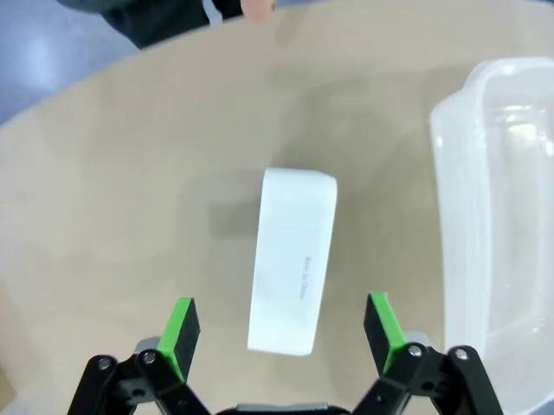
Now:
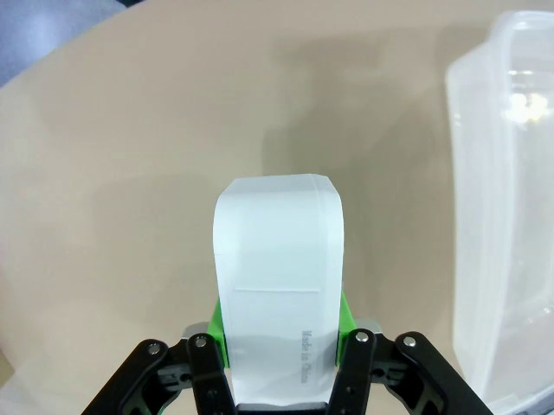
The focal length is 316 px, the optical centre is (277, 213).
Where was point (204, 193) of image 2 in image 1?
[211, 227]
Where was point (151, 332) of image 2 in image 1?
hidden
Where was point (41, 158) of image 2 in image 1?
[54, 189]
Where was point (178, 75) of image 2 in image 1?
[187, 118]
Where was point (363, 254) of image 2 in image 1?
[357, 282]
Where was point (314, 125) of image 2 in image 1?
[311, 165]
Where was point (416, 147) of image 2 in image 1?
[404, 182]
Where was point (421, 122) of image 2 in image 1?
[409, 159]
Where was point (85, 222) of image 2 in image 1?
[95, 252]
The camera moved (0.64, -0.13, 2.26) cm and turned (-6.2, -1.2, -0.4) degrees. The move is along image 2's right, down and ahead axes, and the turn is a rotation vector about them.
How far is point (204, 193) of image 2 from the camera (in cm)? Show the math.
In image 1: (211, 227)
Lens distortion: small
Corrected for the turn = (211, 227) rotated by (6.2, 1.2, 0.4) degrees = (218, 192)
Disparity in x = 218 − 204 = 14 px
Pixels from centre = 218 − 277 = -59 px
Depth = (focal length × move right − pixels from centre × move ahead) ÷ disparity = (316 × 0.64 − (-59) × 2.26) ÷ 14 = (202.24 − (-133.34)) ÷ 14 = 335.58 ÷ 14 = 24.0 cm
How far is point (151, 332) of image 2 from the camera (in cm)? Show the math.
In image 1: hidden, so can't triangulate
Depth ≈ 29.1 cm
